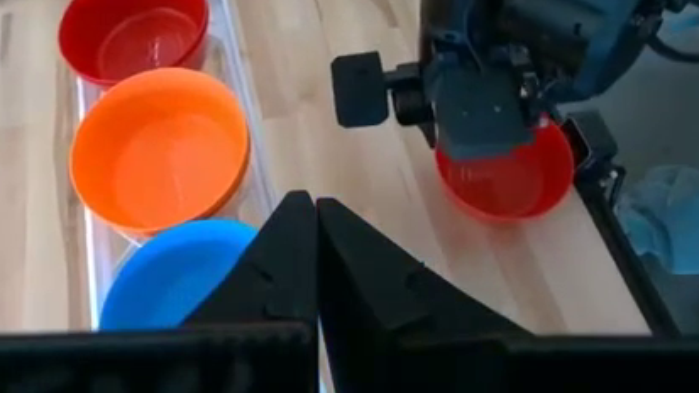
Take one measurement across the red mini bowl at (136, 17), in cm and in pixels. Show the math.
Actual size ≈ 11.9 cm
Opposite edges: (59, 38), (207, 8)
Size in the image = √((207 - 59)² + (38 - 8)²) = 151 px
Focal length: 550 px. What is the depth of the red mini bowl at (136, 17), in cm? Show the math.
Depth = focal length · actual size / size in the image = 550 · 11.9 / 151 = 43.3 cm
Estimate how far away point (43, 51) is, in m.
0.68
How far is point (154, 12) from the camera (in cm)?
47.9
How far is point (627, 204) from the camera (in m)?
1.25
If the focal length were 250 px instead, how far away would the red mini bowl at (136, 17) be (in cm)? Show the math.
Depth = focal length · actual size / size in the image = 250 · 11.9 / 151 = 19.7 cm
